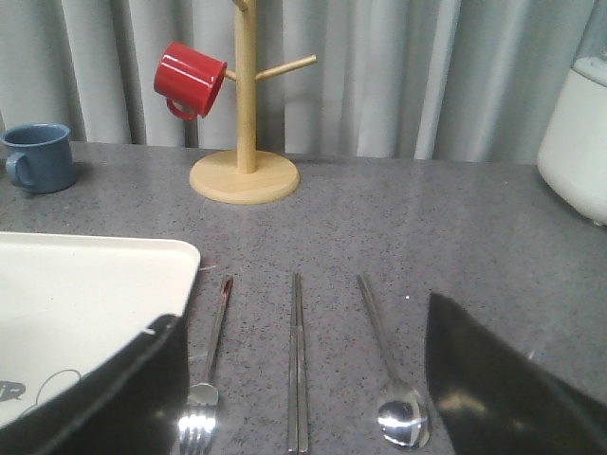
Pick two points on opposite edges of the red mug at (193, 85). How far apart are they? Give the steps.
Real span ≈ 7.0 cm
Edges: (157, 70), (215, 95)
Span in the image = √((215 - 157)² + (95 - 70)²) = 63 px
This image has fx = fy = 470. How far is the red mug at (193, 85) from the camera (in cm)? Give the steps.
Depth = focal length · real span / span in the image = 470 · 7.0 / 63 = 52.2 cm
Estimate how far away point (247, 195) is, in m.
0.579
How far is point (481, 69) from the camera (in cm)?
67.9
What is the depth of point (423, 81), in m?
0.685
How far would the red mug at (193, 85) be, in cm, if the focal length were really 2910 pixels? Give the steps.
Depth = focal length · real span / span in the image = 2910 · 7.0 / 63 = 323.3 cm
